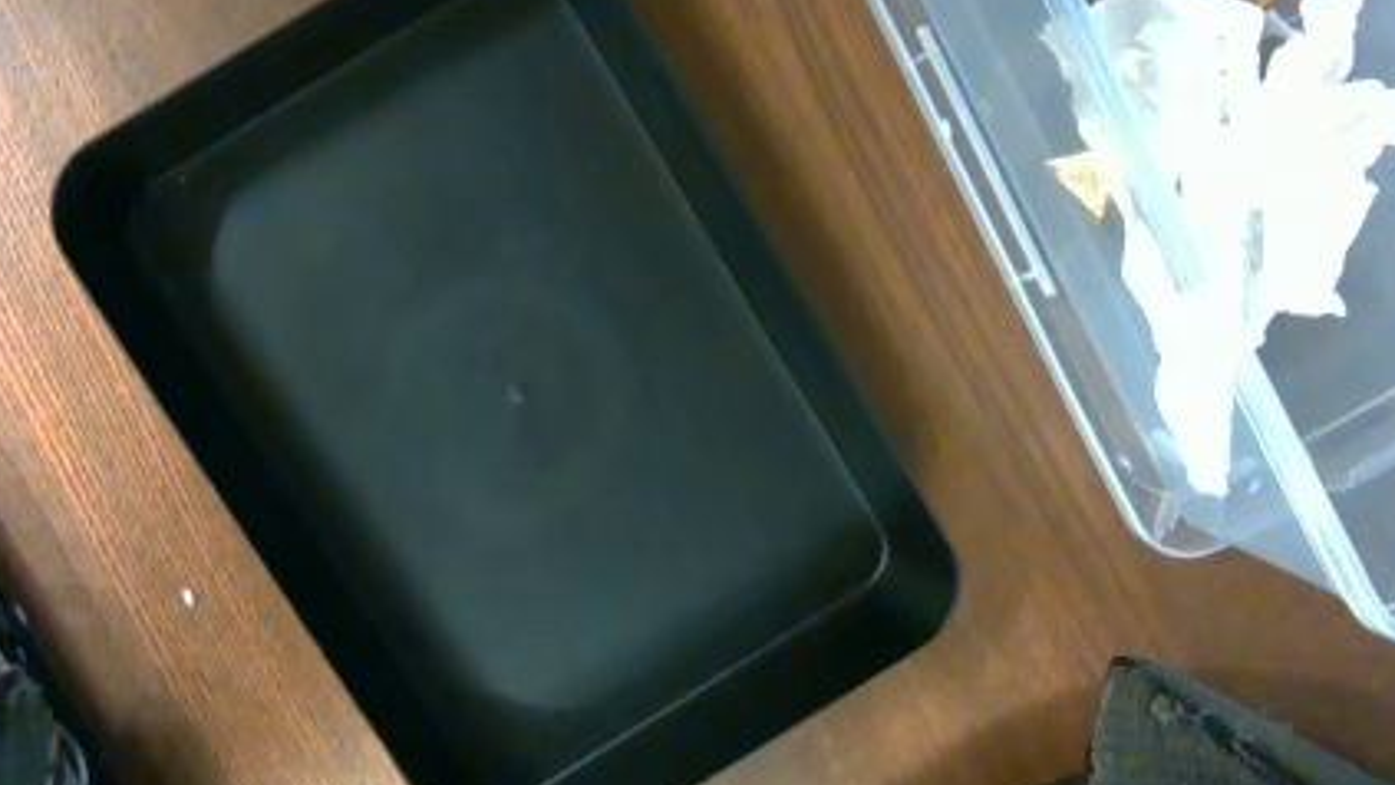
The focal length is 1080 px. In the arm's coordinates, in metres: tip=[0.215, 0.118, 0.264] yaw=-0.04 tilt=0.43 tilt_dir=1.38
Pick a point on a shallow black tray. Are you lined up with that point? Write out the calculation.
Shallow black tray: at (512, 377)
Spot straight below the gripper: (525, 417)
Gap right in the picture ≈ -0.005 m
Gap up in the picture ≈ 0.014 m
Picture right, in the arm's axes = (cos(yaw), sin(yaw)) = (cos(-0.04), sin(-0.04)) = (0.999, -0.040)
Picture up, in the arm's axes = (-sin(yaw), cos(yaw)) = (0.040, 0.999)
Move = gap right × picture right + gap up × picture up = -0.005 × (0.999, -0.040) + 0.014 × (0.040, 0.999) = (-0.004, 0.014) m
Goal = tip + move = (0.215, 0.118) + (-0.004, 0.014) = (0.211, 0.132) m
Distance to move = √((-0.004)² + 0.014²) = 0.015 m
Lined up (within 0.02 m)? 0.015 < 0.02, so yes
